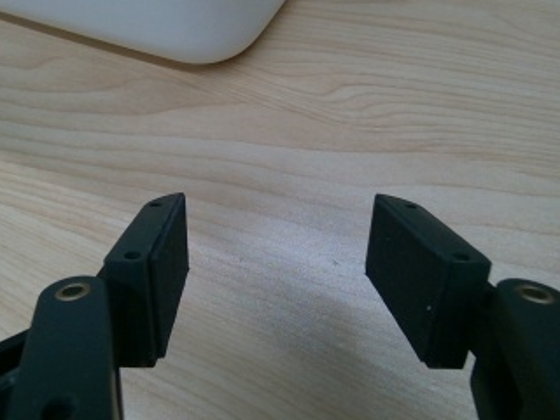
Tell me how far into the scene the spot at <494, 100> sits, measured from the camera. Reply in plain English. I'd estimate 17 centimetres.
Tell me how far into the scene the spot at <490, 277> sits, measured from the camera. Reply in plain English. I'd estimate 14 centimetres.
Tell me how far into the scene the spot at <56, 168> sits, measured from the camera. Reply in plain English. I'd estimate 16 centimetres.
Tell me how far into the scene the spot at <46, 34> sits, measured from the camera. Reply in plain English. I'd estimate 20 centimetres.
